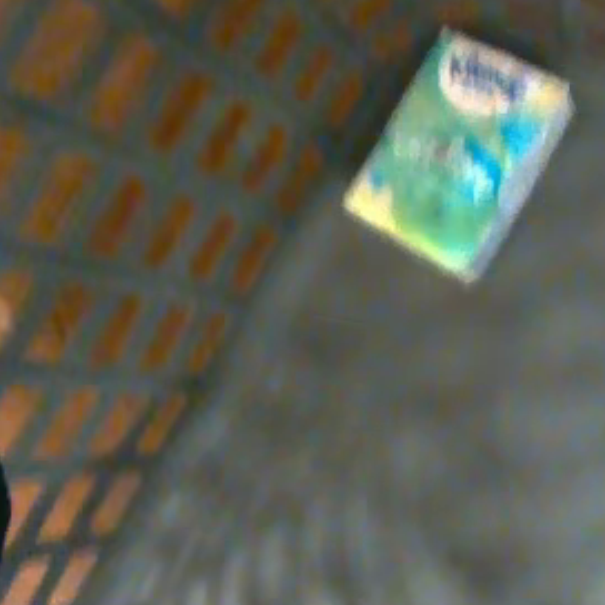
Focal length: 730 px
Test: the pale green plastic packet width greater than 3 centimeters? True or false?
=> true
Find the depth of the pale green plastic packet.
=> 27.3 centimeters
